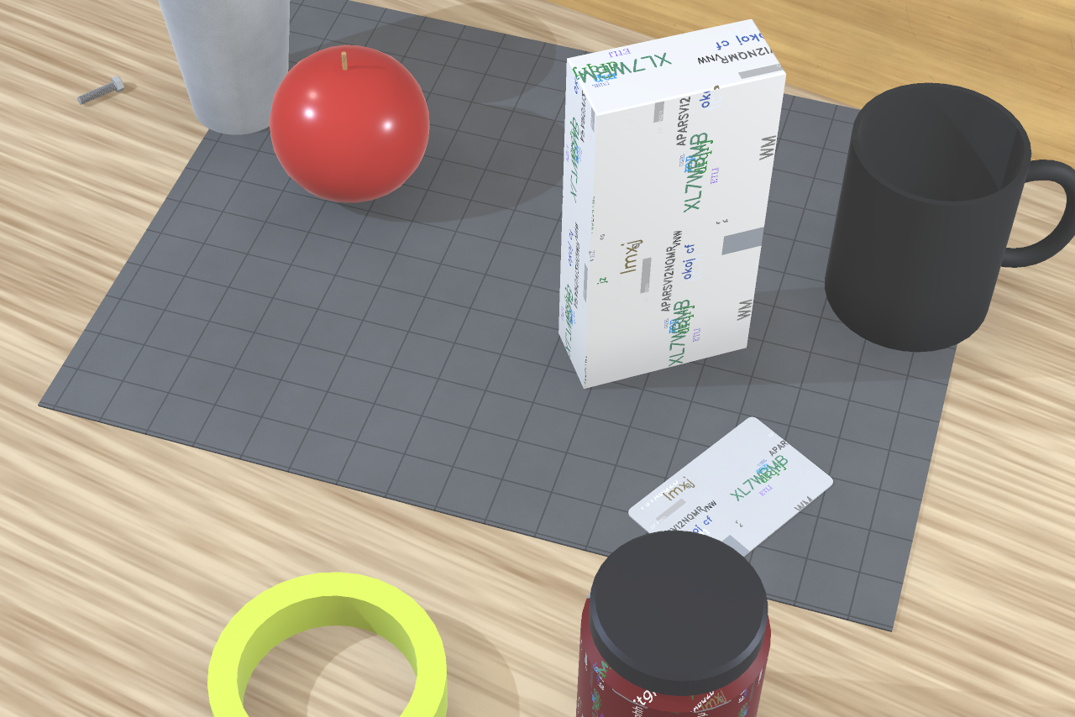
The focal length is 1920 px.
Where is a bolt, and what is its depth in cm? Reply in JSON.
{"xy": [102, 90], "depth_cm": 107.0}
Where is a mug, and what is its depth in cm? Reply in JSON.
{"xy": [925, 246], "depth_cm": 90.0}
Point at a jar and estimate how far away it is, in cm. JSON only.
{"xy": [673, 631], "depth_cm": 72.9}
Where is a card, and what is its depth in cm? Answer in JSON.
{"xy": [735, 489], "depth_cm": 90.0}
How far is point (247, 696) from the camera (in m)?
0.83
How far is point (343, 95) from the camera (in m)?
0.96
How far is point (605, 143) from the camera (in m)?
0.81
